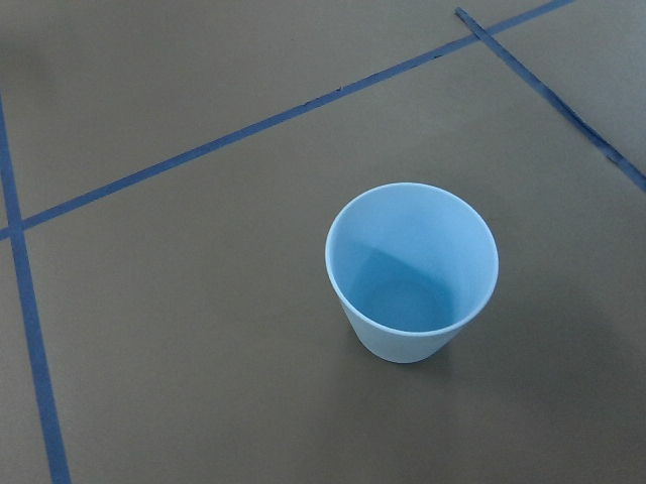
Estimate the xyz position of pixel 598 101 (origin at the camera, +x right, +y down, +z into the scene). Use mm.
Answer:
(207, -108, 354)

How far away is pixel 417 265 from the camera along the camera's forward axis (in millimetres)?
274

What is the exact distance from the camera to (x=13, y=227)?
1.129 ft

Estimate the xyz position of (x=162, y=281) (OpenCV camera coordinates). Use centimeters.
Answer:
(-10.7, 2.5, 31.1)

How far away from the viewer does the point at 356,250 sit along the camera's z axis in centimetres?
25.0

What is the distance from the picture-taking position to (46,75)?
425 mm

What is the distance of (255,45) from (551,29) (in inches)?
10.01

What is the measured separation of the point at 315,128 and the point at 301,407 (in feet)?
0.683

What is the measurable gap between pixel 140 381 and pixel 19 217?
6.66 inches

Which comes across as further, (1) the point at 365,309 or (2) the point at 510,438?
(1) the point at 365,309

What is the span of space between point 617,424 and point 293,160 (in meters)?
0.260

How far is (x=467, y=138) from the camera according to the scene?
0.347 meters

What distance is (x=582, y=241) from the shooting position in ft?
0.980

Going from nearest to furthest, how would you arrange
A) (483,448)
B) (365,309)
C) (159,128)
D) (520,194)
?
(483,448), (365,309), (520,194), (159,128)

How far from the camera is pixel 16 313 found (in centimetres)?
31.0

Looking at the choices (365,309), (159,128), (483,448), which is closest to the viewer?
(483,448)

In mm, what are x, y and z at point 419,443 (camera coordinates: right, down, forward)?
(51, 106, 251)

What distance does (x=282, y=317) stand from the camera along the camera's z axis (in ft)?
0.959

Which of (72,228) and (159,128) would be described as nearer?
(72,228)

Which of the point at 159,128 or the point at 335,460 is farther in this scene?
the point at 159,128

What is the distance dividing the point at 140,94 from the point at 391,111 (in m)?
0.213

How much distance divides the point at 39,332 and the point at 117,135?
165mm

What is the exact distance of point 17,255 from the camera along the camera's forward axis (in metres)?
0.332
